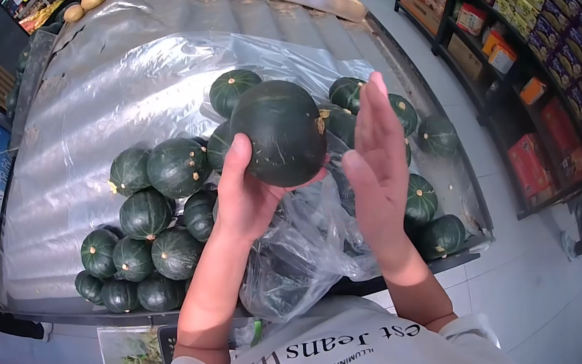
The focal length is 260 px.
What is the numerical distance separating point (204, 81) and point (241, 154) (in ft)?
1.078

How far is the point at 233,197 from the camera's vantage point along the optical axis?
0.213m

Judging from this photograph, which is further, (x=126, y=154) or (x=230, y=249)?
(x=126, y=154)

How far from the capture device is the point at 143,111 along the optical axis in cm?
44.0

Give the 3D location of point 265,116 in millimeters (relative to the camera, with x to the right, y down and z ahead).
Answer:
(-18, -49, 189)

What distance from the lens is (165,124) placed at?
0.443 m

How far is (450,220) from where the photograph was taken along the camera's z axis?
380 mm

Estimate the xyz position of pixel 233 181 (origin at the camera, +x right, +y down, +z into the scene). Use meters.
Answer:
(-0.045, -0.001, 0.202)

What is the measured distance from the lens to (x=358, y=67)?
60.4 cm

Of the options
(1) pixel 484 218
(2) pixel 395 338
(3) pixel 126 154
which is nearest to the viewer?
(2) pixel 395 338

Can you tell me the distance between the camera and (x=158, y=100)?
440 mm

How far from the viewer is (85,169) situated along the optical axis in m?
0.437

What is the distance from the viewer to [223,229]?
23.2 cm

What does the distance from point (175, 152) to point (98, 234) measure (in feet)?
0.847

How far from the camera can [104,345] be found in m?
0.887

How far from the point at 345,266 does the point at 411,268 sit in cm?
7.3

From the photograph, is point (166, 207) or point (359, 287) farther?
point (359, 287)

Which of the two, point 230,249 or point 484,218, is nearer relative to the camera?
point 230,249

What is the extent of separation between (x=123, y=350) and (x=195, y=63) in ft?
4.495

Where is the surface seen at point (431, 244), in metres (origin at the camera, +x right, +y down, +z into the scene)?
(0.235, 0.094, 0.379)

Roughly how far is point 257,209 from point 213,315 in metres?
0.148

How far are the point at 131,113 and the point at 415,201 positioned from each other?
0.545 m

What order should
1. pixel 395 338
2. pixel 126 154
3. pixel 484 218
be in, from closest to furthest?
pixel 395 338, pixel 126 154, pixel 484 218
